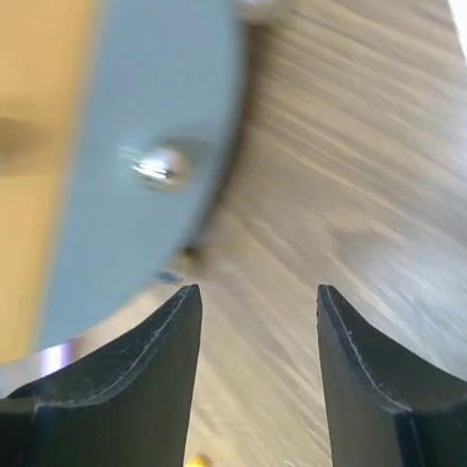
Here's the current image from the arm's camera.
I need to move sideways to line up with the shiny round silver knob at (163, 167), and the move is 47 mm to the left.
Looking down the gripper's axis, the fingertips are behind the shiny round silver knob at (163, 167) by 89 mm.
